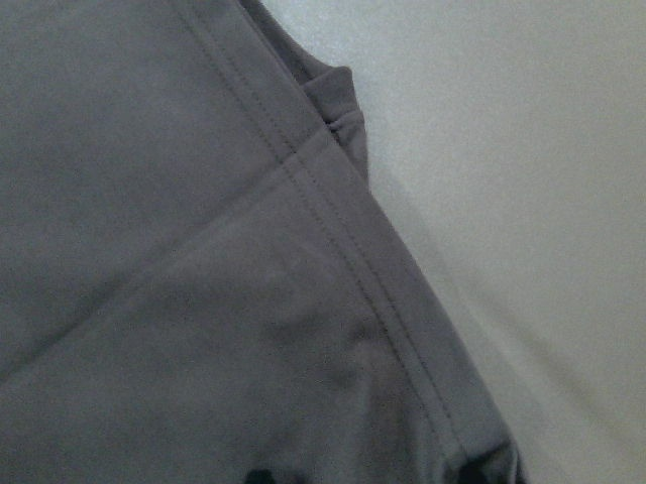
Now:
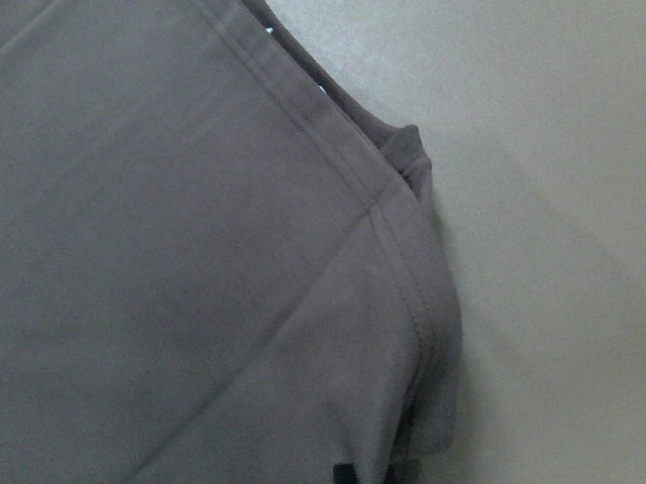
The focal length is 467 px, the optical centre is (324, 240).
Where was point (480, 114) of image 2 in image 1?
[420, 40]
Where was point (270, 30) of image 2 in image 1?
out of view
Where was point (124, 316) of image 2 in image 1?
out of view
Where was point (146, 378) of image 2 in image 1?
out of view
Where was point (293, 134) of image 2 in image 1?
[181, 38]
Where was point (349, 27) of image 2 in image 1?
out of view
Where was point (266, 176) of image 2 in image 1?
[139, 88]
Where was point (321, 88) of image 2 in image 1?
out of view
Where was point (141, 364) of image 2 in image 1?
out of view
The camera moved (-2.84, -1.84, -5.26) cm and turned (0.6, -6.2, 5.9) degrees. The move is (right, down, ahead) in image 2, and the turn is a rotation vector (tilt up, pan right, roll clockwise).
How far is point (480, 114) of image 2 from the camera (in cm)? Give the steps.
Match in image 1: (420, 40)
Lens distortion: small
Corrected for the turn = (420, 40) rotated by (-0.6, 6.2, -5.9) degrees = (452, 29)
Parallax in y = 29 - 114 = -85 px
Pixels from centre = 29 - 240 = -211 px
Depth = (focal length * move down - pixels from centre * move ahead) / parallax = (467 * (-1.84) - (-211) * (-5.26)) / (-85) = (-859.28 - 1109.86) / (-85) = -1969.14 / (-85) = 23.2 cm
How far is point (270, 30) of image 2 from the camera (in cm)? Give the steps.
Match in image 1: out of view, so can't triangulate
Depth by eye ≈ 26.4 cm
